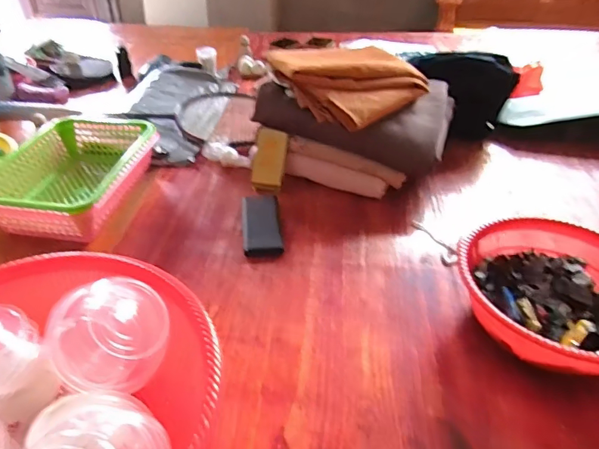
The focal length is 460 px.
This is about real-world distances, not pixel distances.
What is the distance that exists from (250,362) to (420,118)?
0.525 m

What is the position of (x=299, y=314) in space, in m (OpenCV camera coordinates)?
(-0.001, 0.122, 0.615)

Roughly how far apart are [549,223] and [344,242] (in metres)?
0.281

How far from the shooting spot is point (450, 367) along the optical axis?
56.4cm

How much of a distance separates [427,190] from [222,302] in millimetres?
458

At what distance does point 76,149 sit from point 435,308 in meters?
0.738

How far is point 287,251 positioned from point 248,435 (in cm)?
29.3

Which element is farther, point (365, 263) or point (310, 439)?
point (365, 263)

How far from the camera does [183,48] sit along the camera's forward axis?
1.594 m

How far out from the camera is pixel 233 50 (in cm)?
153.2

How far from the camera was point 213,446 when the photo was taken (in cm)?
47.2

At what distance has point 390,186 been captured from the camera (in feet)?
2.728

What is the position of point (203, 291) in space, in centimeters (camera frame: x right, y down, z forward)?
(-13.7, 9.6, 64.1)

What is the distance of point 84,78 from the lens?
4.134 feet

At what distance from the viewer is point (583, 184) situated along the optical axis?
0.904 metres

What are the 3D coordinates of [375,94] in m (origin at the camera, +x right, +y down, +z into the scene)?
(0.129, -0.222, 0.790)

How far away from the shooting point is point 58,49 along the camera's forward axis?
133.2cm

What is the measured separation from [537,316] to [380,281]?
19.8 centimetres

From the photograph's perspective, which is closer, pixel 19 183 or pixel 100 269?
pixel 100 269

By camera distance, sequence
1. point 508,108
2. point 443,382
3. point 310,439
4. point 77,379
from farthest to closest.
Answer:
point 508,108, point 443,382, point 310,439, point 77,379

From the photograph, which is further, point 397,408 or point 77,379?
point 397,408

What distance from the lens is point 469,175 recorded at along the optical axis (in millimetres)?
954

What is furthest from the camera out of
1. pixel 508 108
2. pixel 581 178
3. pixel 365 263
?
pixel 508 108
